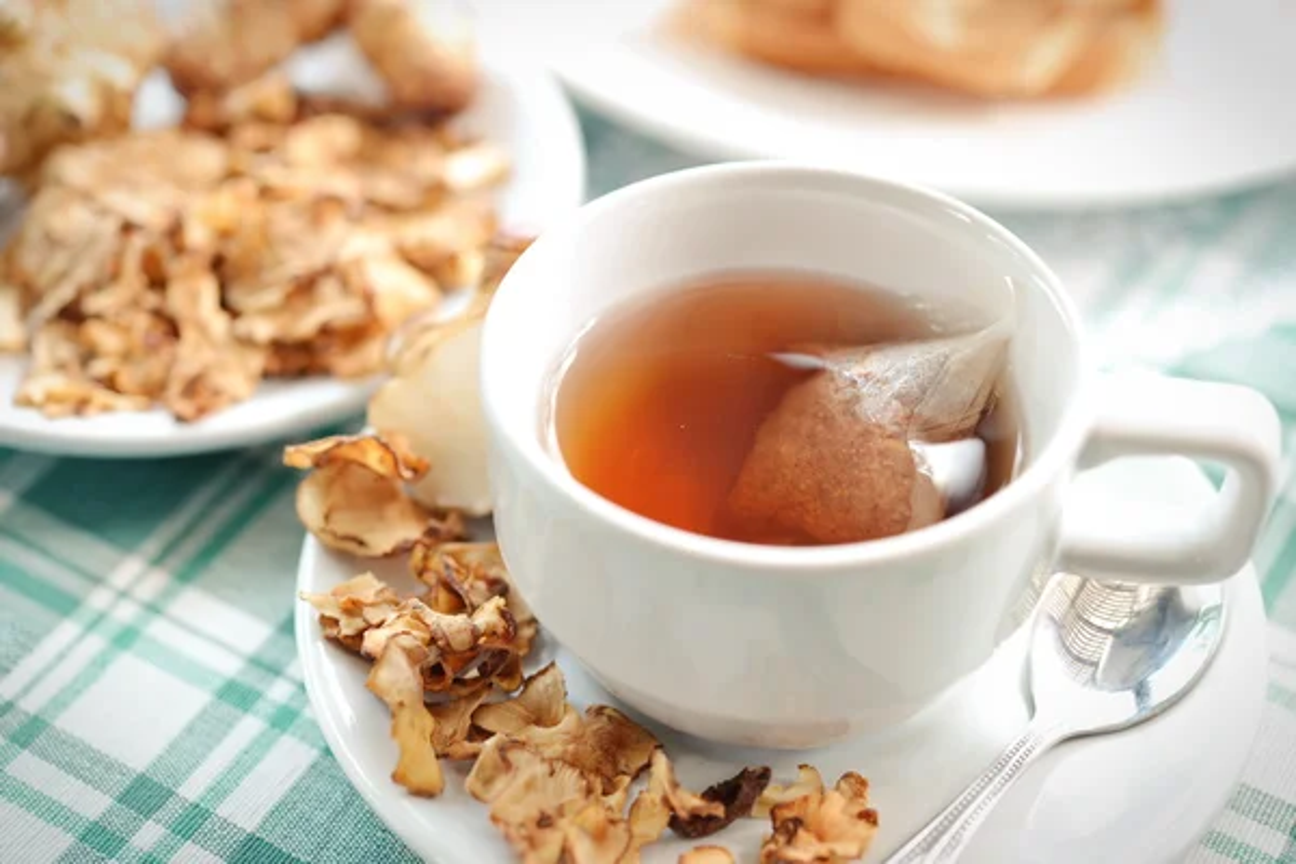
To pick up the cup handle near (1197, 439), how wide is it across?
3.0cm or so.
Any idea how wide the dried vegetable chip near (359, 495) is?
2.0cm, roughly.
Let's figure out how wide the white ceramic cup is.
7.8cm wide.
